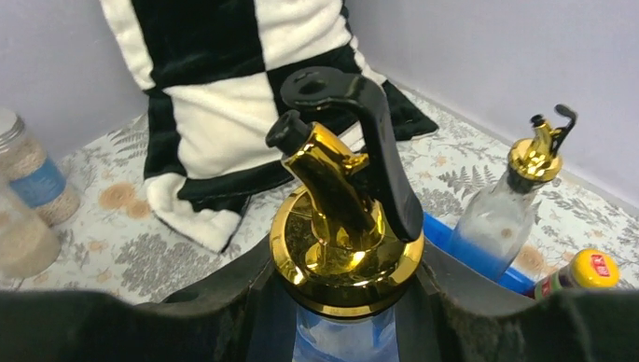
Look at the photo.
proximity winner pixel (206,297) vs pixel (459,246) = pixel (206,297)
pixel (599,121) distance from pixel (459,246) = 0.378 m
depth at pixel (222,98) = 0.510 m
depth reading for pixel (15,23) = 0.516 m
